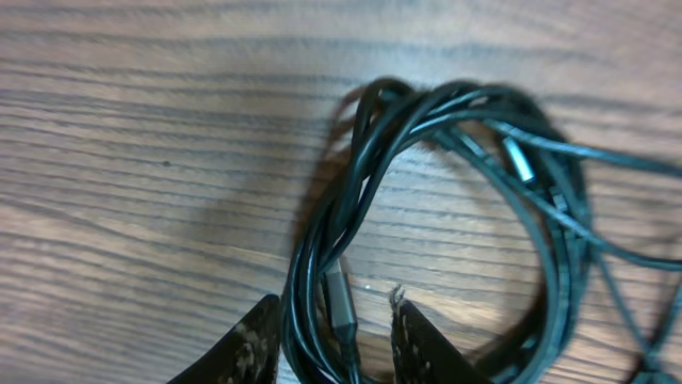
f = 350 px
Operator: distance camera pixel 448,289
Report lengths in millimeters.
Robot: ~157 mm
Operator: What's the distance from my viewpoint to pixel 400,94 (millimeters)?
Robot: ~138 mm
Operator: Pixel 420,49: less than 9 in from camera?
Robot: yes
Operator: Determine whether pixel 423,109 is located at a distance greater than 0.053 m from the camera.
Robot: yes
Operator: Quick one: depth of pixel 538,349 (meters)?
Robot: ~0.153 m
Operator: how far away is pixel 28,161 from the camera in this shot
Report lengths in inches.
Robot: ~5.3 in
